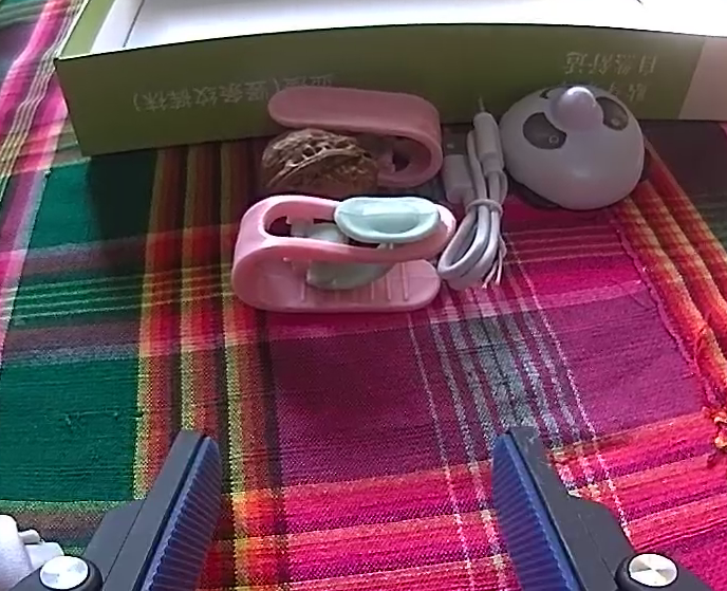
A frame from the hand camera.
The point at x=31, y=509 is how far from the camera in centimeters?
11.8 centimetres
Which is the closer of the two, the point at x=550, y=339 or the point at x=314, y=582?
the point at x=314, y=582
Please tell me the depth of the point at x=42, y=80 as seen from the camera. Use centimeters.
23.0 centimetres
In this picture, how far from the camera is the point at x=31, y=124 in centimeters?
20.8 centimetres
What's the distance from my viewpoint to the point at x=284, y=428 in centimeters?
13.2 centimetres
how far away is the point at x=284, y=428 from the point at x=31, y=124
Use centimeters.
15.7 centimetres
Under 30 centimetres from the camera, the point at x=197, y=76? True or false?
true
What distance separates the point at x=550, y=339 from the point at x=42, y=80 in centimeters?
21.4 centimetres
